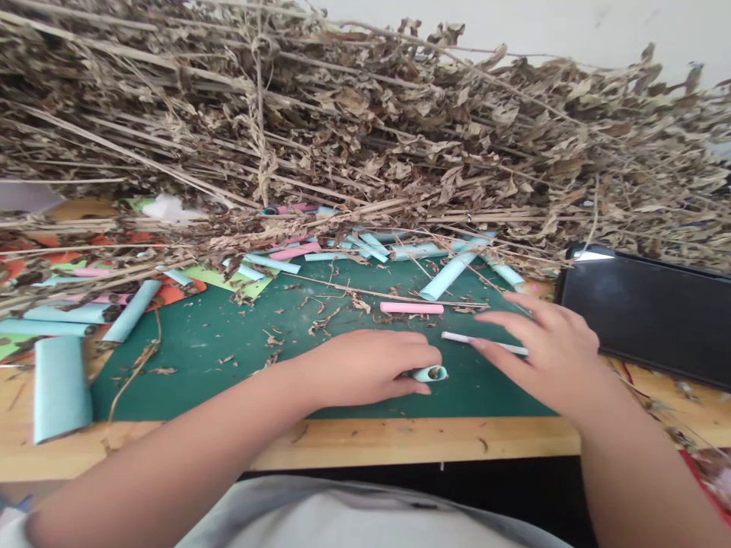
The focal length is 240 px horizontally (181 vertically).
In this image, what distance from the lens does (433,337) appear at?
0.886ft

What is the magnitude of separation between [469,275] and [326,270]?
193 millimetres

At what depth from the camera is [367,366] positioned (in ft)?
0.555

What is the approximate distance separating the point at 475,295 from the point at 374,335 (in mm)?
180

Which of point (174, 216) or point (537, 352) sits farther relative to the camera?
point (174, 216)

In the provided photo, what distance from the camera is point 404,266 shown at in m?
0.334

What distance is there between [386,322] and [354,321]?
0.036 meters

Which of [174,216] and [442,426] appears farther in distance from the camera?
[174,216]

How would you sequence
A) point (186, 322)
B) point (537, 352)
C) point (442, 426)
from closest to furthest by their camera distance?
point (537, 352) < point (442, 426) < point (186, 322)

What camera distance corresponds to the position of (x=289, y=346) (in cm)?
24.2

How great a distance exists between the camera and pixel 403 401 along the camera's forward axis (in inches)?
8.83

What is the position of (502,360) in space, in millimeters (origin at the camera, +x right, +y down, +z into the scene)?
(114, 95, 205)

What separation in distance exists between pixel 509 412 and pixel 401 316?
152 mm

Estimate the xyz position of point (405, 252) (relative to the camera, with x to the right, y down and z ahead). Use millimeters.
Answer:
(51, -37, 316)

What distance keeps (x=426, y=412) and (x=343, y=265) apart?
226 millimetres

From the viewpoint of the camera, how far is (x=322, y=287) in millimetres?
296

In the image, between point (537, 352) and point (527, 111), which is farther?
point (527, 111)

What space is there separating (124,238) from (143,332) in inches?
6.07

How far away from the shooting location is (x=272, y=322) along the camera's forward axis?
0.260 meters

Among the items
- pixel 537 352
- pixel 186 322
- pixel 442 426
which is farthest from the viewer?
pixel 186 322

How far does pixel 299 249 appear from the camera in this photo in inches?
12.36

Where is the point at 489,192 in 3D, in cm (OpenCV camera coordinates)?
(14.9, -13.0, 30.2)

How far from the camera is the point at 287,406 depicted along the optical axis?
0.159 m
